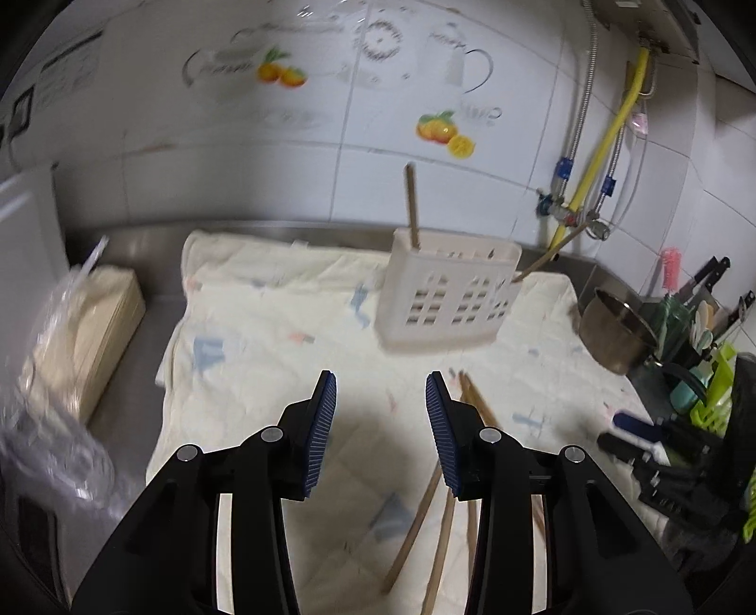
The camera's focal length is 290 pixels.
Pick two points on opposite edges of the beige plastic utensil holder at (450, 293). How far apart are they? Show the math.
True size ≈ 15.5 cm
Edges: (443, 349), (454, 233)
Apparent size = √((454 − 443)² + (349 − 233)²) = 117 px
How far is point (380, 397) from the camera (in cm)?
31.0
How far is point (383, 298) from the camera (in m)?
0.367
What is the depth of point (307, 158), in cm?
34.7
